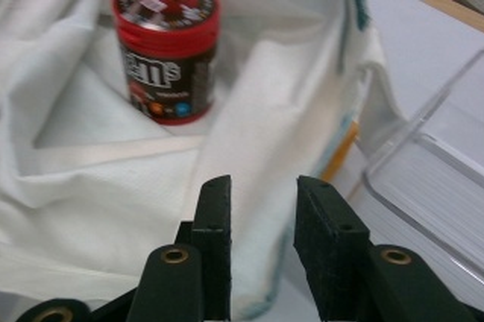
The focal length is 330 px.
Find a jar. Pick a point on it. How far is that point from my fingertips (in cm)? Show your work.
Where the fingertips would meet: at (262, 201), depth ≈ 11.2 cm
Jar: at (167, 63), depth ≈ 19.3 cm
Ahead = object depth − fingertip depth = 19.3 − 11.2 = 8.1 cm
Right of the fingertips ≈ -4.9 cm
Down from the fingertips ≈ -7.6 cm
Total distance = √(ahead² + right² + down²) = √(8.1² + (-4.9)² + (-7.6)²) = 12.1 cm
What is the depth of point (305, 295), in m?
0.18
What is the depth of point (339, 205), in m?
0.08
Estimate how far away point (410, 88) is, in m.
0.29
